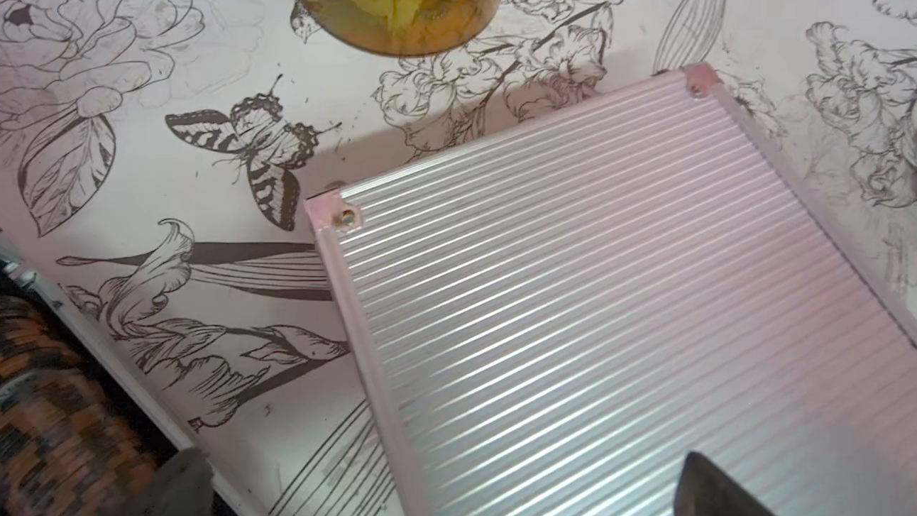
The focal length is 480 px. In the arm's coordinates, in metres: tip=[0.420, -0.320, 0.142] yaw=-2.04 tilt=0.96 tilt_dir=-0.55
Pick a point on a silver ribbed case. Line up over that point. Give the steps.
Silver ribbed case: pixel (607, 299)
Going straight down, the gripper lands at: (424, 478)
Offset right in the picture: about 0.068 m
Offset up in the picture: about 0.056 m
Picture right, in the arm's axes = (cos(yaw), sin(yaw)) = (cos(-2.04), sin(-2.04)) = (-0.452, -0.892)
Picture up, in the arm's axes = (-sin(yaw), cos(yaw)) = (0.892, -0.452)
Move = offset right * picture right + offset up * picture up = 0.068 * (-0.452, -0.892) + 0.056 * (0.892, -0.452) = (0.019, -0.086) m
New position = tip + move = (0.420, -0.320) + (0.019, -0.086) = (0.439, -0.406) m
Distance to move = sqrt(0.019^2 + (-0.086)^2) = 0.088 m
Lined up to begin with (within 0.02 m)? 0.088 >= 0.02, so no
